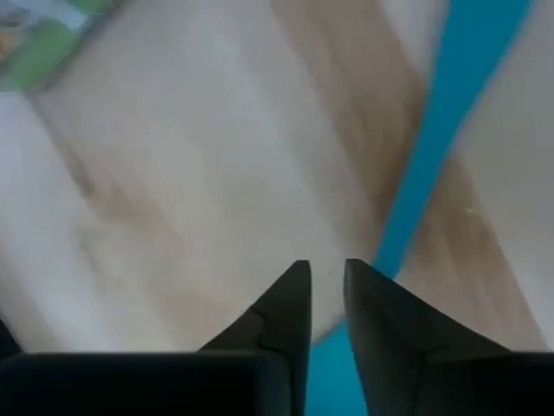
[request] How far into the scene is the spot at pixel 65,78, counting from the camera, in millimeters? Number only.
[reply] 144
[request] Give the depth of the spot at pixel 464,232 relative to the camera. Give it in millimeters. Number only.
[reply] 107
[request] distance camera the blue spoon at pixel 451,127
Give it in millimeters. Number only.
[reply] 101
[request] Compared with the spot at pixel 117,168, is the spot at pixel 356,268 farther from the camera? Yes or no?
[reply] no
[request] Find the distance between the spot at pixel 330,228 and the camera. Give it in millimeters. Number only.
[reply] 122
